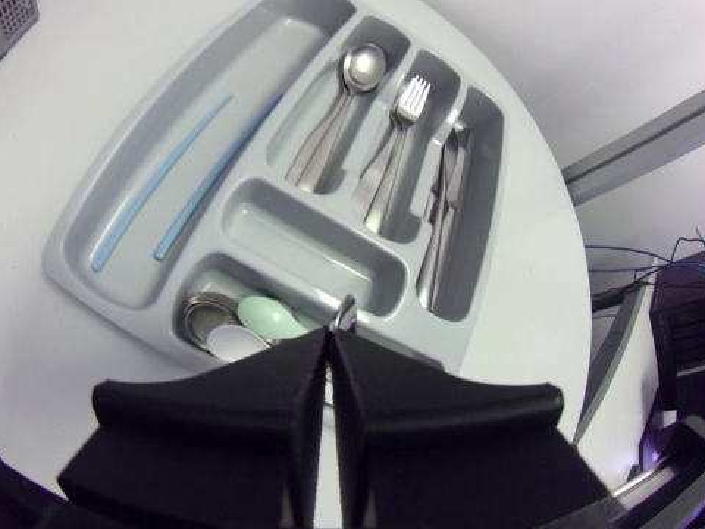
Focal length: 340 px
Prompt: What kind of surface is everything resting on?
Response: A white tabletop with a curved edge

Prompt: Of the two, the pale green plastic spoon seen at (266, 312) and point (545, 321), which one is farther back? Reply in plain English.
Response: Point (545, 321), I'd say.

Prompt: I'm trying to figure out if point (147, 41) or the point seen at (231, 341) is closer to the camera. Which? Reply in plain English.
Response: The nearer one is the point seen at (231, 341).

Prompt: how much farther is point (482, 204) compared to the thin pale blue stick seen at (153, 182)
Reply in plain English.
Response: 3.4 inches, approximately.

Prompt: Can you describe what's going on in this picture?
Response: A dark two-fingered gripper reaches over a grey cutlery tray and appears to hold a shiny metal utensil. The tray's compartments hold metal spoons, forks, knives, a pair of blue sticks and some smaller spoons, while one compartment in the middle is empty. Cables and dark equipment can be seen off to the right.

